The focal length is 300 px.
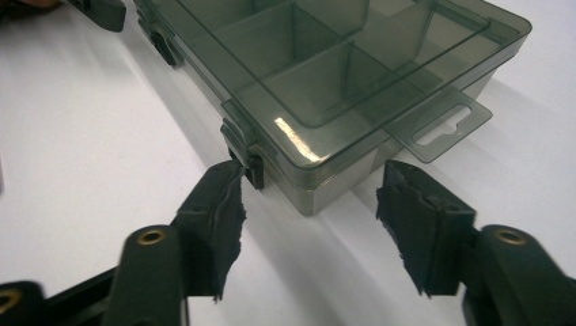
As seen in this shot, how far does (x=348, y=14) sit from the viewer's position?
19.8cm

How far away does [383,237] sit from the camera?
0.131 metres

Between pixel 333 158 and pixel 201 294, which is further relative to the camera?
pixel 333 158

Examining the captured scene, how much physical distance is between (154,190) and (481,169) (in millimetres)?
165

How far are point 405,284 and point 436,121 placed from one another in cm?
6.8

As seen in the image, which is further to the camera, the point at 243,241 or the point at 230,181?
the point at 243,241

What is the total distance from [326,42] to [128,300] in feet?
0.482

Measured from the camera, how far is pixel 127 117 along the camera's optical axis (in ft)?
0.591

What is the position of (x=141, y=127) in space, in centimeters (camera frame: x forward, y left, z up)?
(17.5, 8.6, 2.1)

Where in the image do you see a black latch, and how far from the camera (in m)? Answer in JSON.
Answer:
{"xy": [252, 166], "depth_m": 0.127}

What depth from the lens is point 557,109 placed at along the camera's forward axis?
6.56 inches

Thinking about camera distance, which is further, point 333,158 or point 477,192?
point 477,192

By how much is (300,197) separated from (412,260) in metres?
0.052

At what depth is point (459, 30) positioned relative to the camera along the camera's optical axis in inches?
6.00

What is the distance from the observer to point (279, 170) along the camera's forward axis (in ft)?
0.381

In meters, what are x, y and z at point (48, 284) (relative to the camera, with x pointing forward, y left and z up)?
(0.125, 0.102, -0.052)

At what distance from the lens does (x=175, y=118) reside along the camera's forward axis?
6.98 inches

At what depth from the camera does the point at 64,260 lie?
0.131m
